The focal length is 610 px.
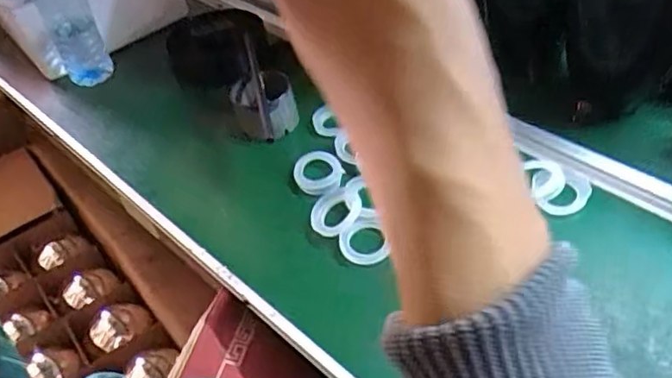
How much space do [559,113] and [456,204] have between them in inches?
25.36

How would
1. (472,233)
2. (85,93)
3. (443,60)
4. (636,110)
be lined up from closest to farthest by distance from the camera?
(472,233) → (443,60) → (636,110) → (85,93)

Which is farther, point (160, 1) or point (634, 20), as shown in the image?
point (160, 1)

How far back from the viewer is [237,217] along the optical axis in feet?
2.261

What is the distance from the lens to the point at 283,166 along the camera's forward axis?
699 millimetres

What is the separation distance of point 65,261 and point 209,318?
0.494 meters

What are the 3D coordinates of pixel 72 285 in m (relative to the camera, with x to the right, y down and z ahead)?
(-0.410, 0.150, 0.961)

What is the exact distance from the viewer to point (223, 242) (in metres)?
0.666

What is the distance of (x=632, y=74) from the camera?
26.41 inches

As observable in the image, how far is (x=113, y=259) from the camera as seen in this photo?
0.984m

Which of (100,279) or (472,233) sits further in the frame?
(100,279)

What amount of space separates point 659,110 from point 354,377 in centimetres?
47.5

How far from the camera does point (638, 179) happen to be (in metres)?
0.625

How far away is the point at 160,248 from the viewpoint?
90.6 cm

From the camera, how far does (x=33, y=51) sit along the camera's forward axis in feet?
2.926

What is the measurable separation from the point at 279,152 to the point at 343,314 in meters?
0.257

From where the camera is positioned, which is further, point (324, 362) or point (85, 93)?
point (85, 93)

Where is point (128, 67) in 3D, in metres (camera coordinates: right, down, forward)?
(-0.307, -0.180, 0.910)

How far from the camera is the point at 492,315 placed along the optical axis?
130 millimetres

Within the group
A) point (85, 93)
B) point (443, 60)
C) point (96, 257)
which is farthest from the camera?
point (96, 257)

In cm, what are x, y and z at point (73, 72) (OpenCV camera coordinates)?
(-38.5, -17.2, 90.1)

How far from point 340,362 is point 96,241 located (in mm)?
660

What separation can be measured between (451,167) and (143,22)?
86.5 centimetres
